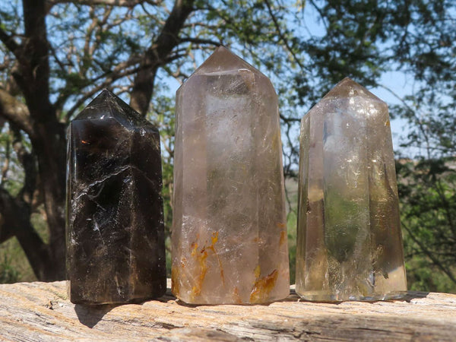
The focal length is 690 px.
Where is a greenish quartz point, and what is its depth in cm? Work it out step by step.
Position in the image: (349, 201)
Edge pixels: (346, 78), (350, 299)
Apparent size = sqrt((350 - 346)**2 + (299 - 78)**2) = 221 px
True size ~ 9.5 cm
Depth = focal length * true size / apparent size = 690 * 9.5 / 221 = 29.7 cm
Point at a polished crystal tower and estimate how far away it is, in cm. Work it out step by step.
Position in the image: (229, 186)
Edge pixels: (222, 47), (231, 302)
Apparent size = sqrt((231 - 222)**2 + (302 - 47)**2) = 255 px
True size ~ 10.9 cm
Depth = focal length * true size / apparent size = 690 * 10.9 / 255 = 29.5 cm
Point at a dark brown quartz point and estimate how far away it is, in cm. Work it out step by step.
Position in the image: (114, 205)
Edge pixels: (108, 91), (117, 302)
Apparent size = sqrt((117 - 108)**2 + (302 - 91)**2) = 211 px
True size ~ 9.2 cm
Depth = focal length * true size / apparent size = 690 * 9.2 / 211 = 30.1 cm
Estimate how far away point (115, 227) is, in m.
0.296
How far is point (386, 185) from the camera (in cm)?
29.9
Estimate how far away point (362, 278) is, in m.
0.288
